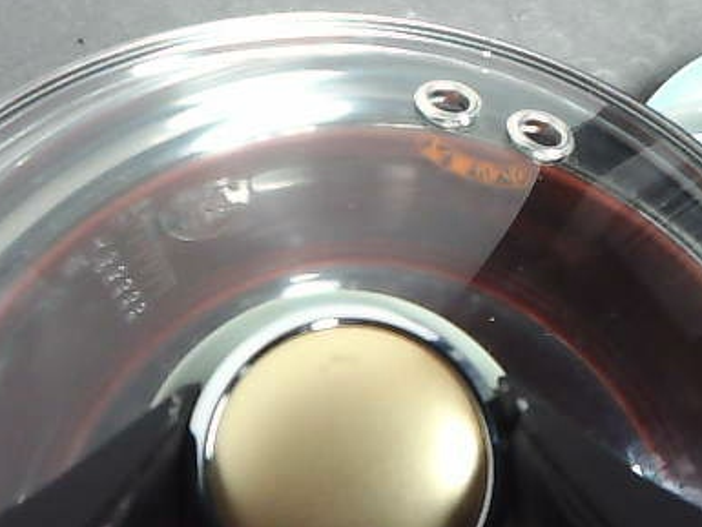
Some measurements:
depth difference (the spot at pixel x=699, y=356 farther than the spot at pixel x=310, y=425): 81 mm
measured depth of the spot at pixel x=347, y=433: 117 mm
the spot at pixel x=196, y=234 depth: 215 mm
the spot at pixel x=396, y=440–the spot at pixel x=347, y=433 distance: 7 mm
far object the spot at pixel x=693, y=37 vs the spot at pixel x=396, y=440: The spot at pixel x=693, y=37
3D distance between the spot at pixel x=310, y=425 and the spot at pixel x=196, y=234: 107 mm
